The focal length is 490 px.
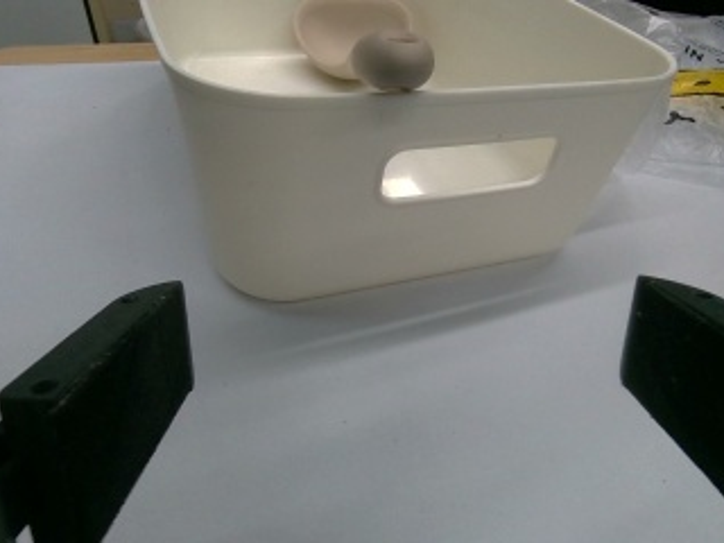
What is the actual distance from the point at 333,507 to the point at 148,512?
5.6 cm

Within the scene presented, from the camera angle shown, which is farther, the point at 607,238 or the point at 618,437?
the point at 607,238

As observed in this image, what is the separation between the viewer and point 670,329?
88mm

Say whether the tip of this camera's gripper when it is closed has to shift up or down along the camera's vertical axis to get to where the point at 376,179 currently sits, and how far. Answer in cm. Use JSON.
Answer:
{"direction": "up", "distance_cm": 3.9}

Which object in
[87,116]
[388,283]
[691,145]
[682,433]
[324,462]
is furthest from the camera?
[691,145]

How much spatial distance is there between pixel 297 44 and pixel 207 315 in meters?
0.270

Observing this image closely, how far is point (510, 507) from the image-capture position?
0.159 m

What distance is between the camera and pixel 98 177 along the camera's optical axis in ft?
0.858

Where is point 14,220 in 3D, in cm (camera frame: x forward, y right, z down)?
(23.2, -16.7, -2.4)

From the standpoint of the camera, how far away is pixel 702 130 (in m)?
0.367

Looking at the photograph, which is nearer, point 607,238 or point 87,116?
point 607,238

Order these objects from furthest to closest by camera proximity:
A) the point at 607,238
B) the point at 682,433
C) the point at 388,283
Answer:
the point at 607,238 > the point at 388,283 > the point at 682,433

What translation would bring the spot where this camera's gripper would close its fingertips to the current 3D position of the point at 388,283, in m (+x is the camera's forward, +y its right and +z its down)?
(0.111, 0.004, -0.002)

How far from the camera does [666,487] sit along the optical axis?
0.555 ft

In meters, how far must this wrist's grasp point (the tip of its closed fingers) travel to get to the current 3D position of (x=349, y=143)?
0.063

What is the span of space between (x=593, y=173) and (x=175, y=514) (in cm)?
20.1

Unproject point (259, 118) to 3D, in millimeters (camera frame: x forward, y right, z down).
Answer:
(141, -30, -44)

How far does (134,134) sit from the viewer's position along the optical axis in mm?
295

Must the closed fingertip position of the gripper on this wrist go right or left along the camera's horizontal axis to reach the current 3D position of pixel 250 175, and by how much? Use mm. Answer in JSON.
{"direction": "left", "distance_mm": 44}

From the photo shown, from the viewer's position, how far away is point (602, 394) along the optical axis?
0.194m

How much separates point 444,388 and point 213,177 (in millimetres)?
114

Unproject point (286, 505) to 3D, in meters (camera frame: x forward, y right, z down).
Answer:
(0.152, -0.024, 0.073)

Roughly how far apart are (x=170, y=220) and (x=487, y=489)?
0.609ft

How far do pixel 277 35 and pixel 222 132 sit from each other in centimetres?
26.9

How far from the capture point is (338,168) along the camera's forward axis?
0.160m

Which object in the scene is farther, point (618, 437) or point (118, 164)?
point (118, 164)

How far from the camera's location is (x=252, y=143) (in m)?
0.148
